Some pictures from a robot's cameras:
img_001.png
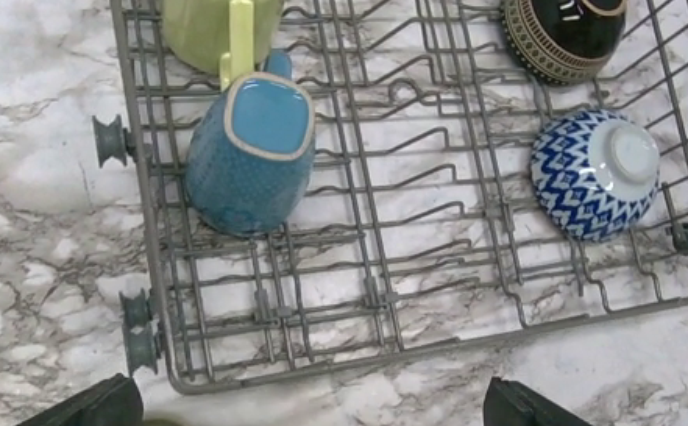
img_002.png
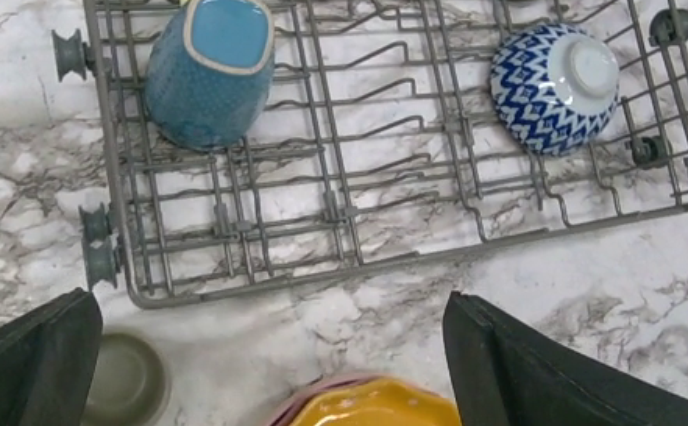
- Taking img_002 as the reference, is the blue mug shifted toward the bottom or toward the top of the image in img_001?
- Toward the bottom.
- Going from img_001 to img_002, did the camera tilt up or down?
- Down.
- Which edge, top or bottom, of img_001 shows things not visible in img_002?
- Top.
